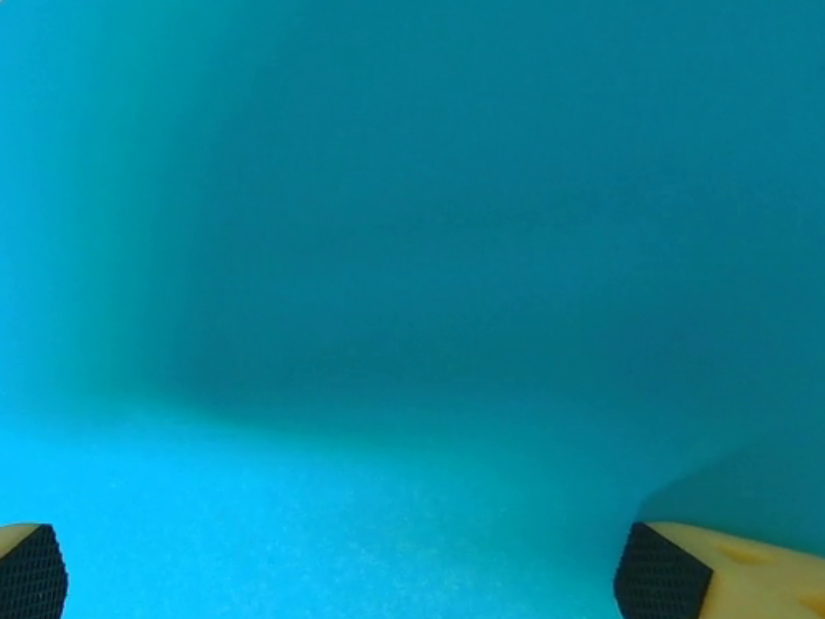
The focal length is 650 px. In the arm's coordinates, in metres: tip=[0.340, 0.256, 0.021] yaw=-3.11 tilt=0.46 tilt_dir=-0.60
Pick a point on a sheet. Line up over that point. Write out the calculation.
Sheet: pixel (392, 236)
Going straight down, the gripper lands at: (377, 512)
Error right in the image ≈ 0.002 m
Error up in the image ≈ 0.045 m
Image right, in the arm's axes = (cos(yaw), sin(yaw)) = (cos(-3.11), sin(-3.11)) = (-1.000, -0.032)
Image up, in the arm's axes = (-sin(yaw), cos(yaw)) = (0.032, -1.000)
Move = error right × image right + error up × image up = 0.002 × (-1.000, -0.032) + 0.045 × (0.032, -1.000) = (-0.001, -0.045) m
New position = tip + move = (0.340, 0.256) + (-0.001, -0.045) = (0.339, 0.211) m
Length of the move = √((-0.001)² + (-0.045)²) = 0.045 m
Already lined up (within 0.02 m)? 0.045 ≥ 0.02, so no
